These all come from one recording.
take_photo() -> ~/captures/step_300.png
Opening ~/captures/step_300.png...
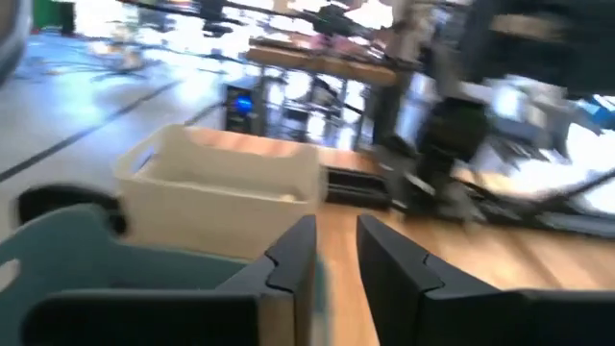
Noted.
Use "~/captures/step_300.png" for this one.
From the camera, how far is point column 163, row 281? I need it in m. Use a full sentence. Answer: The z-distance from the camera to point column 163, row 281 is 0.245 metres.
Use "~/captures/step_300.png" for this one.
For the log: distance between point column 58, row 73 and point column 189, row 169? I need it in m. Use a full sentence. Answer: A straight line from point column 58, row 73 to point column 189, row 169 would be 3.990 metres long.
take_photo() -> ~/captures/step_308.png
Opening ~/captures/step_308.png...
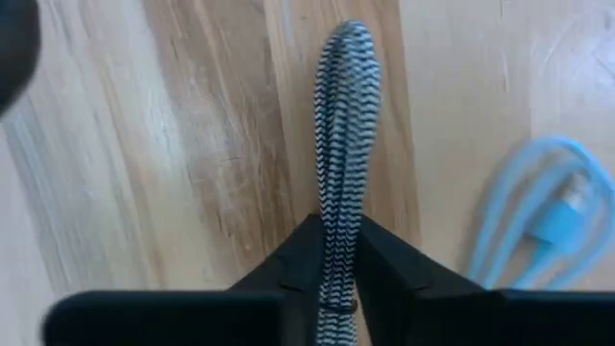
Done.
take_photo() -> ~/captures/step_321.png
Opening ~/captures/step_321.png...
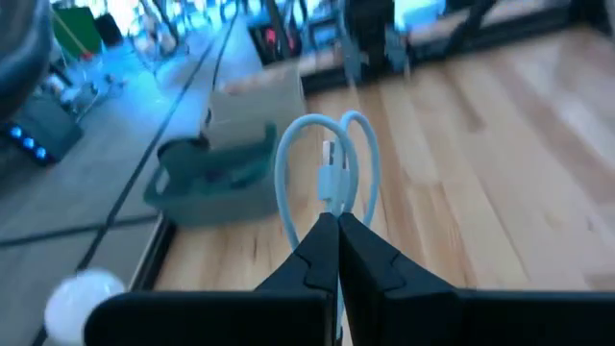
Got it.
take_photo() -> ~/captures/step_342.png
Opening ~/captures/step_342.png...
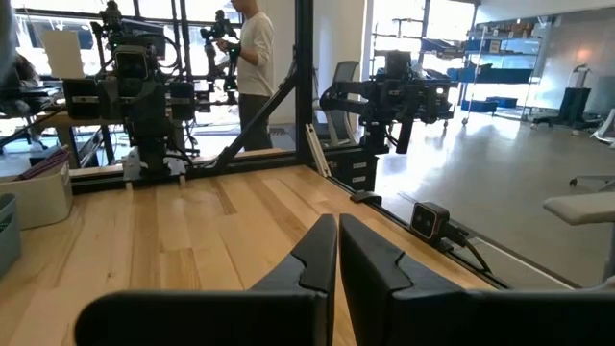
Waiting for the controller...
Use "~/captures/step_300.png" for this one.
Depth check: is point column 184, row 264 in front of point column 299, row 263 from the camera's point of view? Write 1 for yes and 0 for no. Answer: 0
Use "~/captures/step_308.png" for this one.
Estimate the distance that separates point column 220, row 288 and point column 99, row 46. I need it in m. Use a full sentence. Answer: The distance separating point column 220, row 288 and point column 99, row 46 is roughly 0.089 metres.
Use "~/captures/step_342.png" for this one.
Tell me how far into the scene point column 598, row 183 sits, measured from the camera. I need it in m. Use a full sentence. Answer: The estimated depth of point column 598, row 183 from the camera is 3.091 metres.
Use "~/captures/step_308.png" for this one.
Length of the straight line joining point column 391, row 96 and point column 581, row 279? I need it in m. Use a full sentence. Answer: A straight line from point column 391, row 96 to point column 581, row 279 would be 0.112 metres long.
